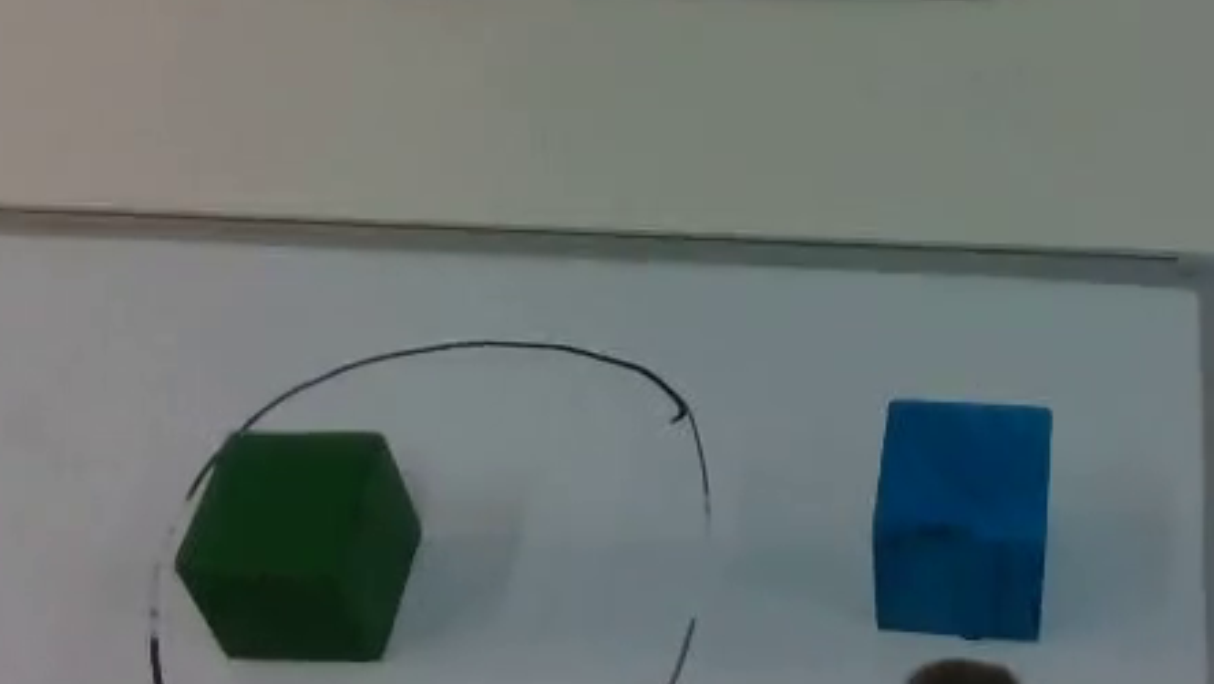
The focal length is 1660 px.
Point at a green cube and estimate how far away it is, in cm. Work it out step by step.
Location: (302, 537)
Endpoints: (181, 547), (416, 547)
Apparent size = 416 - 181 = 235 px
Real size: about 7.1 cm
Depth = focal length * real size / apparent size = 1660 * 7.1 / 235 = 50.2 cm
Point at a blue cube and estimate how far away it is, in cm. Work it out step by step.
Location: (958, 529)
Endpoints: (954, 632), (965, 403)
Apparent size = sqrt((965 - 954)^2 + (632 - 403)^2) = 229 px
Real size: about 6.7 cm
Depth = focal length * real size / apparent size = 1660 * 6.7 / 229 = 48.6 cm
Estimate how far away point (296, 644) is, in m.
0.49
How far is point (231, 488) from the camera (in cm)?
48.7
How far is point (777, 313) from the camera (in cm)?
59.3
